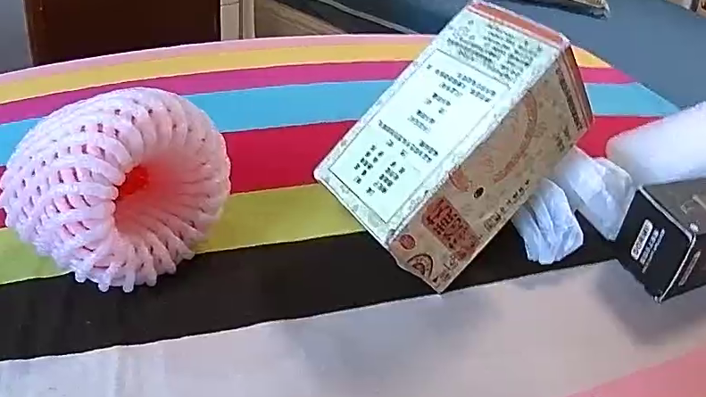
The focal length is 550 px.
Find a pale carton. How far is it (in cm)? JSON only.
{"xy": [483, 114], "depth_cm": 17.8}
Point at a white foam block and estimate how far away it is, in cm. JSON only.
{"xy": [692, 143], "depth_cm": 26.4}
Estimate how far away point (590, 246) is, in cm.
24.9
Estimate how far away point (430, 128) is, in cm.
18.8
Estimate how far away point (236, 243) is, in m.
0.236
